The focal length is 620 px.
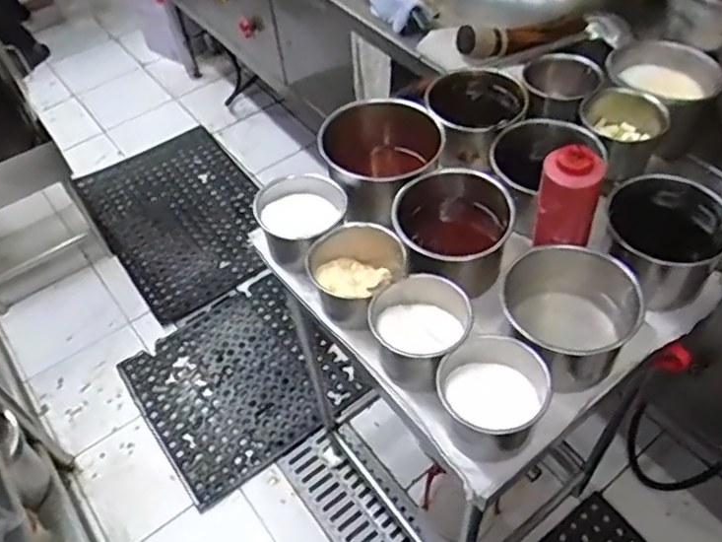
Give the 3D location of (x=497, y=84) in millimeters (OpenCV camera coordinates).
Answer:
(223, -304, 995)

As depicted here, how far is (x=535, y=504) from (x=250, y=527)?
664 mm

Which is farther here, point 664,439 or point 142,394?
point 142,394

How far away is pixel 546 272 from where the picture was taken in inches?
29.52

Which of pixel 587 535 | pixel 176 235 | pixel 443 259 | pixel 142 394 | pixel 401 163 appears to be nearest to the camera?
pixel 443 259

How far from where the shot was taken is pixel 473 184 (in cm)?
82.6

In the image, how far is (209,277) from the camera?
202.3cm

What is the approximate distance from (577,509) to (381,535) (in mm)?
456

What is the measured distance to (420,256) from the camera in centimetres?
74.6

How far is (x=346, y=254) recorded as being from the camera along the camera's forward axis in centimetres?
86.7

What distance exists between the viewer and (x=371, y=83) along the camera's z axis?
4.596ft

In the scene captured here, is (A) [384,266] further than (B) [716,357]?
No

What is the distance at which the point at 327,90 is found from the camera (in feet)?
5.945

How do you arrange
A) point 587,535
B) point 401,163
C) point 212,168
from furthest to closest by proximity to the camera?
point 212,168
point 587,535
point 401,163

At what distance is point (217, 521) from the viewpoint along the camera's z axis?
149.3 cm

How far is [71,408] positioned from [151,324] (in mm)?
314

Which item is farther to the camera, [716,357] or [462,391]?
[716,357]

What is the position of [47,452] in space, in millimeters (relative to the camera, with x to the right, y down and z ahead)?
(-715, 416, 1458)

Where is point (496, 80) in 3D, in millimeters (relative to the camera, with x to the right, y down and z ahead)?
(221, -310, 994)

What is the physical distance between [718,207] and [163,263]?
5.611 feet

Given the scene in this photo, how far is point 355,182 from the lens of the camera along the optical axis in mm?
853

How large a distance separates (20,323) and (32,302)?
0.088m

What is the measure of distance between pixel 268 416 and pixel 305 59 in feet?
3.362
